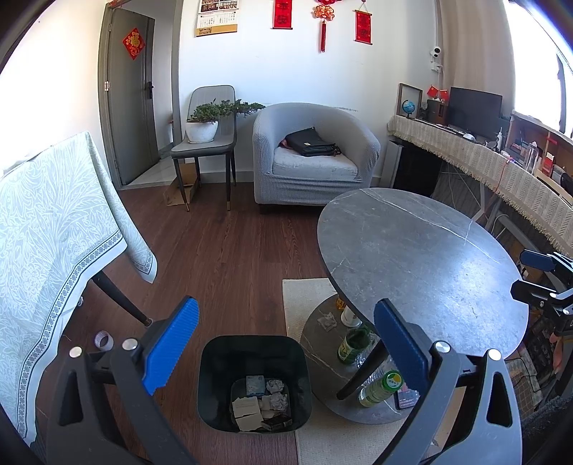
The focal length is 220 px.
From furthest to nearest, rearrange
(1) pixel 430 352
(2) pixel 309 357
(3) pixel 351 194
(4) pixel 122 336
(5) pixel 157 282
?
(5) pixel 157 282
(4) pixel 122 336
(2) pixel 309 357
(3) pixel 351 194
(1) pixel 430 352

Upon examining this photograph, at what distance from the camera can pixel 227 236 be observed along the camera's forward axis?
46.96 inches

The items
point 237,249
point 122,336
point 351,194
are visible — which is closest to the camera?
point 351,194

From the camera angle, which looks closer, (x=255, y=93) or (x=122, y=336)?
(x=122, y=336)

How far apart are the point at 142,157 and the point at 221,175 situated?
1226 millimetres

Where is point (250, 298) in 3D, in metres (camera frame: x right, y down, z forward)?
(-0.139, 0.249, 0.867)

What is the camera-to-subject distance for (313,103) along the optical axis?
1.43 m

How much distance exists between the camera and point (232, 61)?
3.962 ft

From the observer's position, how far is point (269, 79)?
1320 mm

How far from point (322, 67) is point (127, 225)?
1.64 metres

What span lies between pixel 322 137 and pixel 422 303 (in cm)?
142.9

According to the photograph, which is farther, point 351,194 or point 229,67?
point 229,67

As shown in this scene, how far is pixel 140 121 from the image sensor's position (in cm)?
185.4

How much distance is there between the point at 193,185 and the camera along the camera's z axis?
1525mm

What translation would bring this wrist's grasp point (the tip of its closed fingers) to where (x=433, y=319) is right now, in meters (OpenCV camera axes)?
(0.187, 0.069, 0.085)

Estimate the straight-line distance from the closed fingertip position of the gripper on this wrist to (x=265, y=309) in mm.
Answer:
741

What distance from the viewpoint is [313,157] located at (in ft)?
4.03

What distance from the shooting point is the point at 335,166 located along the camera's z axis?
3.752 feet

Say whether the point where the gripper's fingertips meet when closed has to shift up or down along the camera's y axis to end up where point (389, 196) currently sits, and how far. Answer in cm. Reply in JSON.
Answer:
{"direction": "up", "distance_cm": 13.6}

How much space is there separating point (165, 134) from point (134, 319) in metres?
2.60

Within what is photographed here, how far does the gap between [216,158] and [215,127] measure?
0.45m

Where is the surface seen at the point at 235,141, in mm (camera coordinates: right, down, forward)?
(-325, -631, 1327)

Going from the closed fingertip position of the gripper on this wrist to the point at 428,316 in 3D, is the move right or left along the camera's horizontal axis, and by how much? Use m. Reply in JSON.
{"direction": "right", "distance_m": 0.181}

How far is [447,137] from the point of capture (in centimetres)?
94.3

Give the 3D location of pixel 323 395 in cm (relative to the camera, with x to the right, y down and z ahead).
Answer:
(10.0, 40.8, 45.3)

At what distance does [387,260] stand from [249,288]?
0.70m

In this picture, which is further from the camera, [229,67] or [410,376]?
[229,67]
